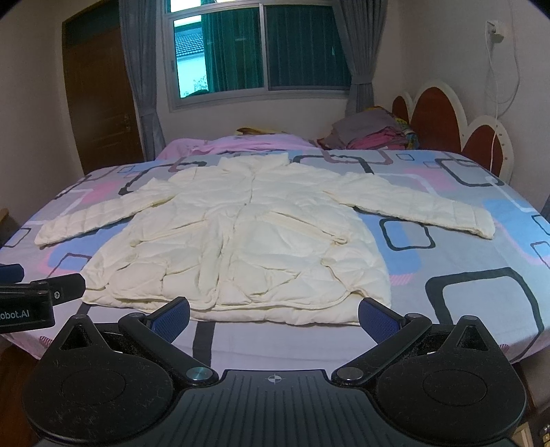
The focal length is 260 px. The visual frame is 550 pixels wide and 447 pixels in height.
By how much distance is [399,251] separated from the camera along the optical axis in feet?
1.417

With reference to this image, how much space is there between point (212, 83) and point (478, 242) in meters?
2.231

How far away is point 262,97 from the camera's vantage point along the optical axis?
6.421ft

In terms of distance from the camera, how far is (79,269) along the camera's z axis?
16.23 inches

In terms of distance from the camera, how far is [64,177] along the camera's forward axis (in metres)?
1.915

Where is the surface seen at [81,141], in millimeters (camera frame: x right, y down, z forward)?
(-1988, -995, 1921)

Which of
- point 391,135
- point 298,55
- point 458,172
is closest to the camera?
point 458,172

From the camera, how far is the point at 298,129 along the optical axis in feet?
6.879

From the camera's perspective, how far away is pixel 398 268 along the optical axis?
39.6 centimetres

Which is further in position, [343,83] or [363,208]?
[343,83]

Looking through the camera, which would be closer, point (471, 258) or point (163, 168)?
point (471, 258)

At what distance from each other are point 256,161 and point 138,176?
0.443 meters

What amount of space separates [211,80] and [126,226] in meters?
1.951

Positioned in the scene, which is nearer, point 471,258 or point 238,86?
point 471,258

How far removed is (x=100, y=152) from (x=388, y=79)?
9.121 ft

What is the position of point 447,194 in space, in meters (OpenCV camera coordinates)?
(0.487, -0.130, 0.616)

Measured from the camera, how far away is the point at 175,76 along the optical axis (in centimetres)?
179.8

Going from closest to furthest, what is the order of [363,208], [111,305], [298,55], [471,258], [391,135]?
[111,305], [471,258], [363,208], [391,135], [298,55]

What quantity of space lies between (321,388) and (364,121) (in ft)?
6.442

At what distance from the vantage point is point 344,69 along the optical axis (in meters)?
1.845

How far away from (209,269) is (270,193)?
29.6 centimetres

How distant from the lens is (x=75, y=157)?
199.7 cm

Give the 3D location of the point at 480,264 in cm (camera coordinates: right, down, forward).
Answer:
(39.1, 4.8, 38.2)
